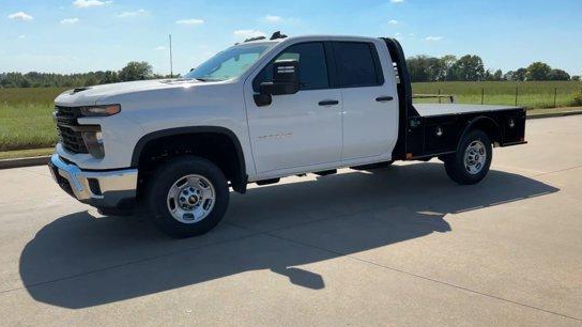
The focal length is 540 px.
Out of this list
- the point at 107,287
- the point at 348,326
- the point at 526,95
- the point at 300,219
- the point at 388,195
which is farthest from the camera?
the point at 526,95

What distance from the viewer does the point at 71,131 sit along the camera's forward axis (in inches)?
216

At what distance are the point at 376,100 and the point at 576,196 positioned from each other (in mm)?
3090

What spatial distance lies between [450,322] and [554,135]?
12612 millimetres

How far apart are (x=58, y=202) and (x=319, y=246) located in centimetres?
411

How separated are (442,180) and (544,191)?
154 centimetres

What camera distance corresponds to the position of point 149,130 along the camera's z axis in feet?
16.9

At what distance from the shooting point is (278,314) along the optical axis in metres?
3.76

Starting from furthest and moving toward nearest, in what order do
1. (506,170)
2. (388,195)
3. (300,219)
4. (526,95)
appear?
(526,95), (506,170), (388,195), (300,219)

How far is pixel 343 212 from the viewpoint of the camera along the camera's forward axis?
6572 mm

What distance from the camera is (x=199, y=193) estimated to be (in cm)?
564

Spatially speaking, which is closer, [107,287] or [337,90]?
[107,287]

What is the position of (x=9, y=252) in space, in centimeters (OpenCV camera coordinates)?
(-276, 87, 528)

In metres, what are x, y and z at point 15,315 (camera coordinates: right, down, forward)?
(-1.96, 1.09, 3.85)

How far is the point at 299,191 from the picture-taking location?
784cm

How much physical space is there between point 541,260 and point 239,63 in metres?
3.75

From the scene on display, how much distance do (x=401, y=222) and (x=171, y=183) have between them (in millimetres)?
2575

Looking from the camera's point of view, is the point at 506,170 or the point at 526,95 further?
the point at 526,95

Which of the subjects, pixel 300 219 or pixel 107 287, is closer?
pixel 107 287

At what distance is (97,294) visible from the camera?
13.9 feet

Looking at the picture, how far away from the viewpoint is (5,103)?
30.9 m

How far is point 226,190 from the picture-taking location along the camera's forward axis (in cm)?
565

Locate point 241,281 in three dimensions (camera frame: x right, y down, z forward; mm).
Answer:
(-406, 965, 4400)
